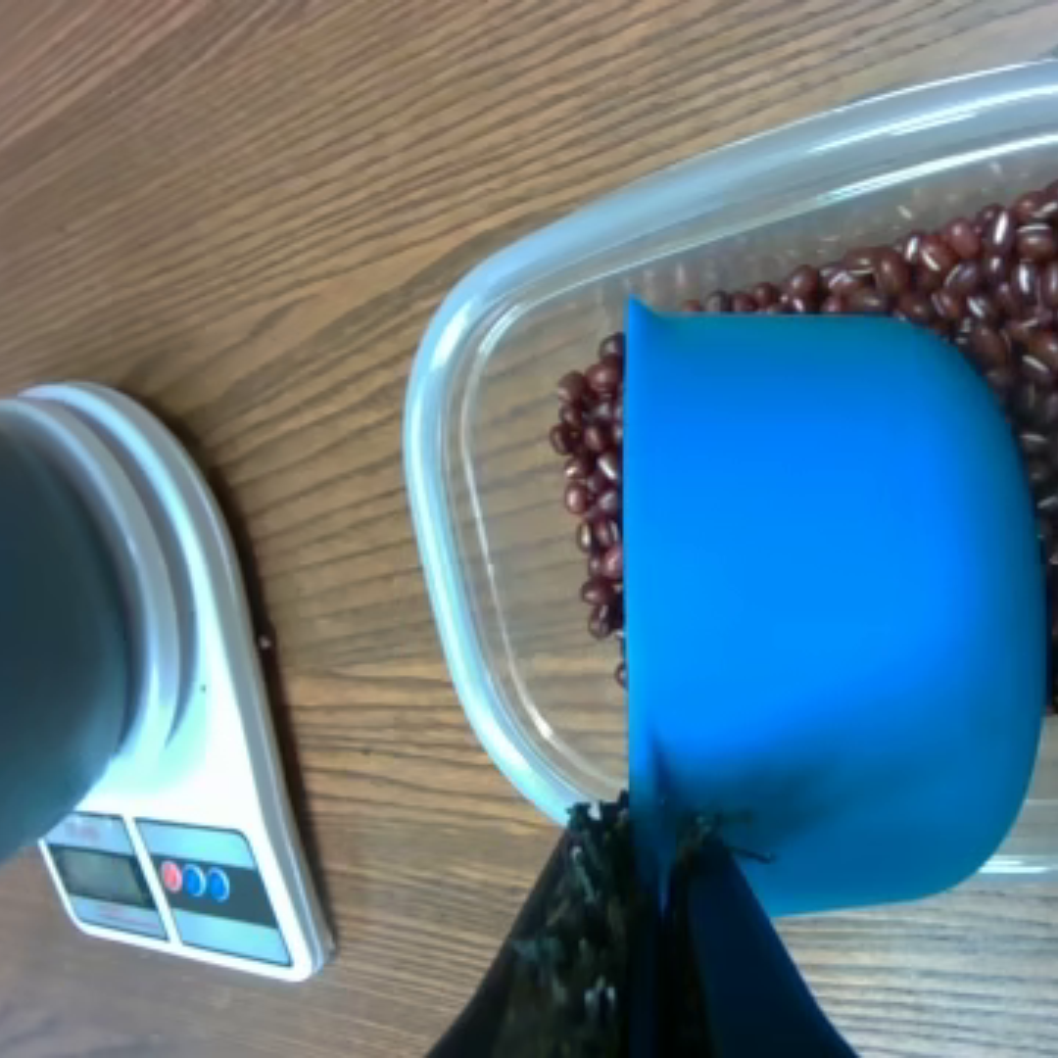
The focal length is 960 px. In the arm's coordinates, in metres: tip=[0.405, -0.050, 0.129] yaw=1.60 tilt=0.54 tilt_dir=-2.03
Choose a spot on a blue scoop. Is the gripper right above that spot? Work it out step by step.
Blue scoop: at (836, 648)
Going straight down, the gripper lands at: (720, 819)
Offset right in the image: about 0.009 m
Offset up in the image: about 0.019 m
Image right, in the arm's axes = (cos(yaw), sin(yaw)) = (cos(1.60), sin(1.60)) = (-0.029, 1.000)
Image up, in the arm's axes = (-sin(yaw), cos(yaw)) = (-1.000, -0.029)
Move = offset right * image right + offset up * image up = 0.009 * (-0.029, 1.000) + 0.019 * (-1.000, -0.029) = (-0.019, 0.008) m
Target = tip + move = (0.405, -0.050) + (-0.019, 0.008) = (0.386, -0.042) m
Length of the move = sqrt((-0.019)^2 + 0.008^2) = 0.021 m
Lined up (within 0.02 m)? 0.021 >= 0.02, so no
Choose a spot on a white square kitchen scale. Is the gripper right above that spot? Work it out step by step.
White square kitchen scale: at (177, 850)
Going straight down, the gripper lands at: (720, 819)
Offset right in the image: about -0.270 m
Offset up in the image: about -0.131 m
Image right, in the arm's axes = (cos(yaw), sin(yaw)) = (cos(1.60), sin(1.60)) = (-0.029, 1.000)
Image up, in the arm's axes = (-sin(yaw), cos(yaw)) = (-1.000, -0.029)
Move = offset right * image right + offset up * image up = -0.270 * (-0.029, 1.000) + (-0.131) * (-1.000, -0.029) = (0.139, -0.266) m
Target = tip + move = (0.405, -0.050) + (0.139, -0.266) = (0.544, -0.316) m
Length of the move = sqrt(0.139^2 + (-0.266)^2) = 0.300 m
Lined up (within 0.02 m)? 0.300 >= 0.02, so no
